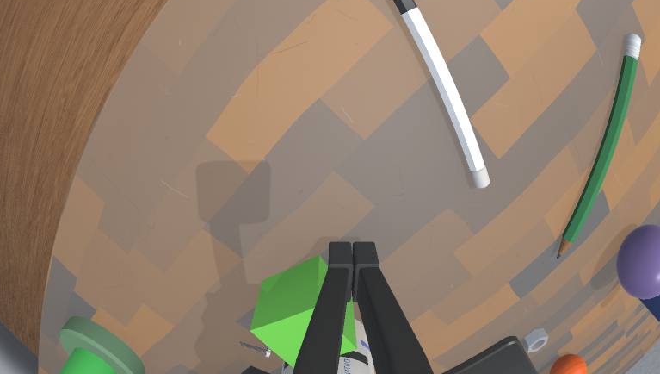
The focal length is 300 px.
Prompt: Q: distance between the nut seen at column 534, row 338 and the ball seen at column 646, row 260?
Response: 0.107 m

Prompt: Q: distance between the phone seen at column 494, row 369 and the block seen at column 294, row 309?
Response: 0.197 m

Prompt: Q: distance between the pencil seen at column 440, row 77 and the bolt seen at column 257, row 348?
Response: 0.190 m

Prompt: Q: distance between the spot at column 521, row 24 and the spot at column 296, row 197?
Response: 0.134 m

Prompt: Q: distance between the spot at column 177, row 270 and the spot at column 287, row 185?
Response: 0.088 m

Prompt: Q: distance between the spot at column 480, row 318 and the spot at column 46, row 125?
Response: 1.774 m

